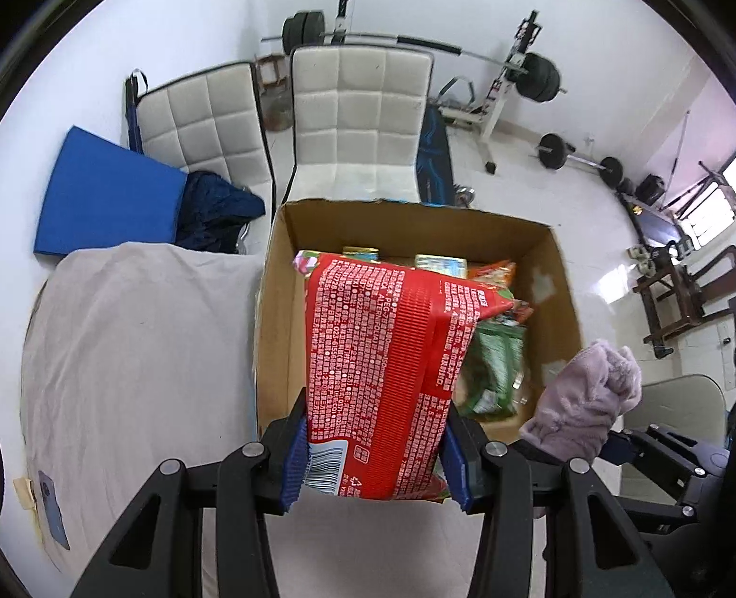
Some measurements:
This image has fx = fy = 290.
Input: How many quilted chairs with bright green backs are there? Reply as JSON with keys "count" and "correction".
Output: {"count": 2, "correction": "The quilted chair backs are white, not bright green."}
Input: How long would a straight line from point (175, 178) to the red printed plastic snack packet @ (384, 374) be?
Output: Roughly 35.8 inches.
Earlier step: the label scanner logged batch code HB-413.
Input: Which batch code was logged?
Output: Batch code HB-413
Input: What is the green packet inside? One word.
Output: Box
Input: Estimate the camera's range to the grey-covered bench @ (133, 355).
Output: I'd say 13.2 inches.
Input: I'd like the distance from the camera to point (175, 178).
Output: Close to 26.6 inches.
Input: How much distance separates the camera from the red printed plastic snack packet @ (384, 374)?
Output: 3.4 inches from the camera.
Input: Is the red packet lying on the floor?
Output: No, it is held between the gripper's jaws.
